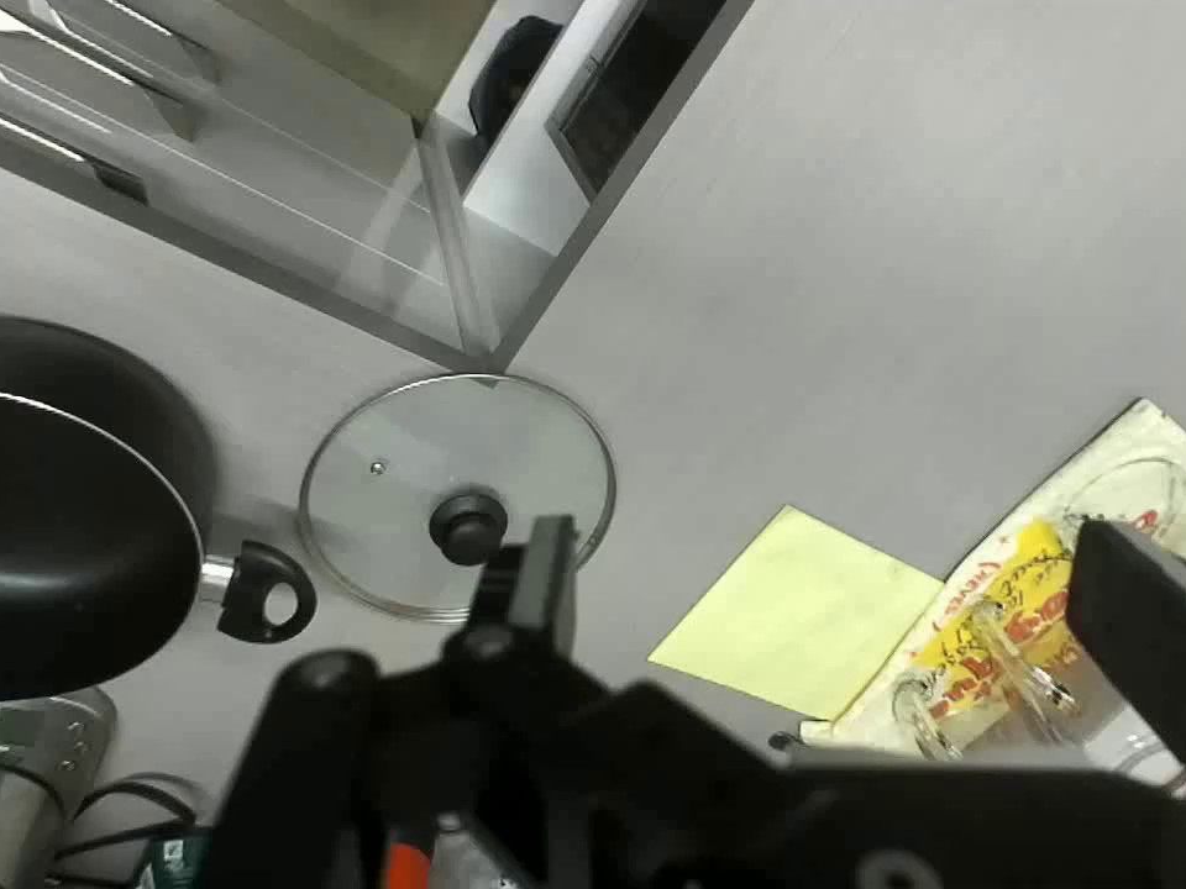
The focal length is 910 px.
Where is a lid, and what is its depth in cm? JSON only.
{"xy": [468, 454], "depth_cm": 69.7}
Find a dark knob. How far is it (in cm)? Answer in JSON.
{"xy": [468, 522], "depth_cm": 69.6}
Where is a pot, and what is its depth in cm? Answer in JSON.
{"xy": [35, 446], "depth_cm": 60.6}
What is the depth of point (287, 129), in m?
1.014
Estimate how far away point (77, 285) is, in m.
0.555
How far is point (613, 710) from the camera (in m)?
0.096
